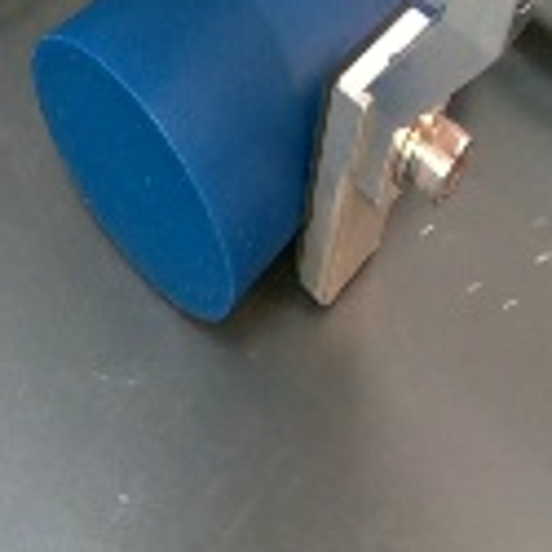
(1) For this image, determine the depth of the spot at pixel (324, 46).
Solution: 13.5 cm
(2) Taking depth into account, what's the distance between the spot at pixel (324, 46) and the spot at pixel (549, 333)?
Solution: 6.2 cm
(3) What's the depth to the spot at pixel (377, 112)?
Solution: 11.5 cm
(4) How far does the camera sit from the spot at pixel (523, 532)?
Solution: 12.3 cm
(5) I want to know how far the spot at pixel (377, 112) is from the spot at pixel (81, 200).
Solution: 6.6 cm
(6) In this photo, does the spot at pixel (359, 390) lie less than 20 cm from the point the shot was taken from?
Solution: yes
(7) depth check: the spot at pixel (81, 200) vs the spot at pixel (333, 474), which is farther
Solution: the spot at pixel (81, 200)
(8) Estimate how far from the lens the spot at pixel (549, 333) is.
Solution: 14.4 cm
